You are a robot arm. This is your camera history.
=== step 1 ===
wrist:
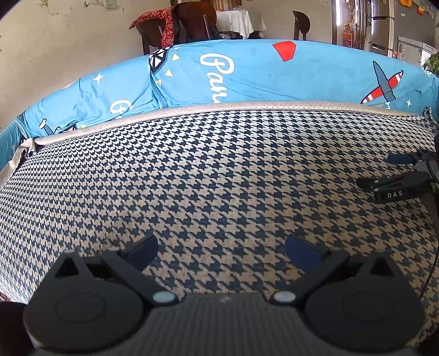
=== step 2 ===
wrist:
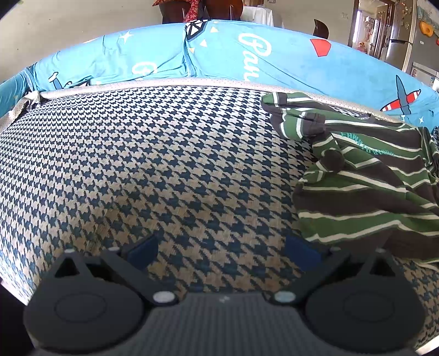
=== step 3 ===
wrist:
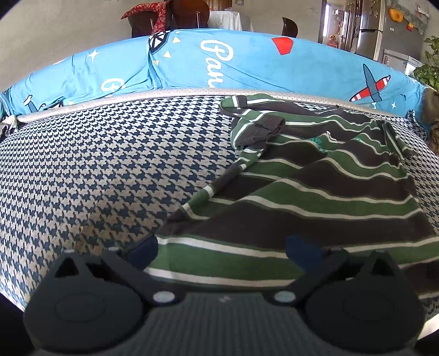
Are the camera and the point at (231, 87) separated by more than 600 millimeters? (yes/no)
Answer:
No
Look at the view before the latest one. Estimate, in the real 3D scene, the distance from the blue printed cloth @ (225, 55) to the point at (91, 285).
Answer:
In the real scene, the blue printed cloth @ (225, 55) and the point at (91, 285) are separated by 528 millimeters, point to point.
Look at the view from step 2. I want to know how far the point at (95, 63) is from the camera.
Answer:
The z-distance from the camera to the point at (95, 63) is 447 millimeters.
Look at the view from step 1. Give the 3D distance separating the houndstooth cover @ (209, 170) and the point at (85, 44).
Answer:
The direct distance between the houndstooth cover @ (209, 170) and the point at (85, 44) works out to 1638 millimeters.
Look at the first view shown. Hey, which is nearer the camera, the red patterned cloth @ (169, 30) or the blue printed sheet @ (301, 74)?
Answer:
Between the red patterned cloth @ (169, 30) and the blue printed sheet @ (301, 74), the one closer to the camera is the blue printed sheet.
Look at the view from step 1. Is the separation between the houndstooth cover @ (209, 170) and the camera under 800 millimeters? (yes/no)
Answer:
Yes
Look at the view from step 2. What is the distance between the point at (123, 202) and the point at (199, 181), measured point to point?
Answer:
The distance of the point at (123, 202) from the point at (199, 181) is about 94 millimeters.
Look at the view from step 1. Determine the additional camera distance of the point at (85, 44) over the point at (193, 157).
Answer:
The difference in camera distance, the point at (85, 44) minus the point at (193, 157), is 634 millimeters.
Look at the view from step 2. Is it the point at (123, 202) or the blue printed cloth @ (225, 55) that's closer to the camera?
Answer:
Comparing the point at (123, 202) with the blue printed cloth @ (225, 55), the nearer to the camera is the point at (123, 202).
